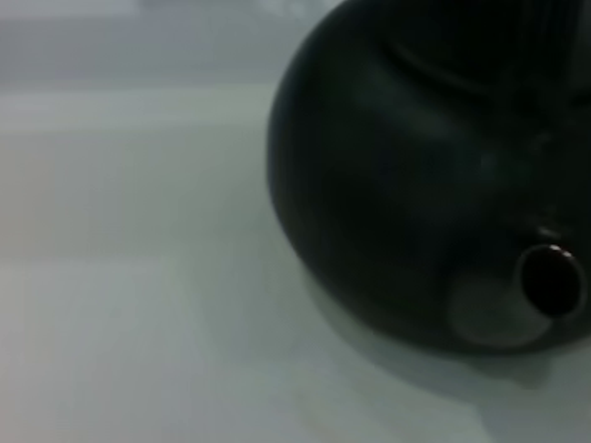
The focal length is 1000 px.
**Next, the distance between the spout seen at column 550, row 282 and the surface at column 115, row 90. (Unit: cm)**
Around 24.8cm.

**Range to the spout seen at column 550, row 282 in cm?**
Approximately 20.5cm.

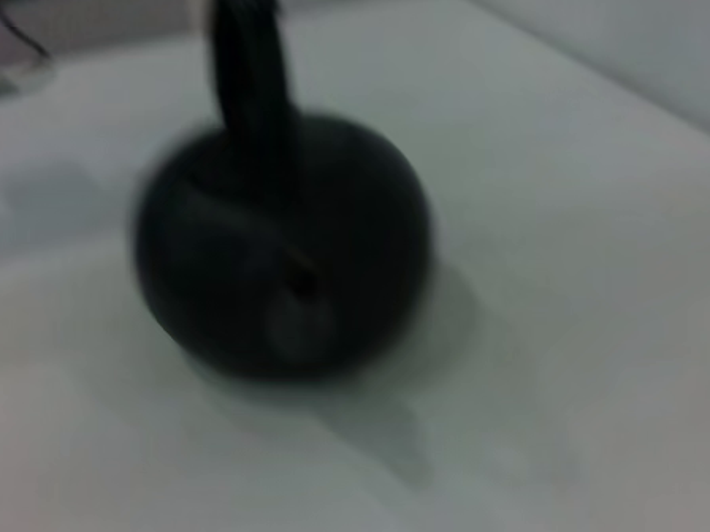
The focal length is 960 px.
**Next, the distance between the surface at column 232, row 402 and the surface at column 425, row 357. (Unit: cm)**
Around 8.7cm.

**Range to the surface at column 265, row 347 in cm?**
Approximately 37.5cm.

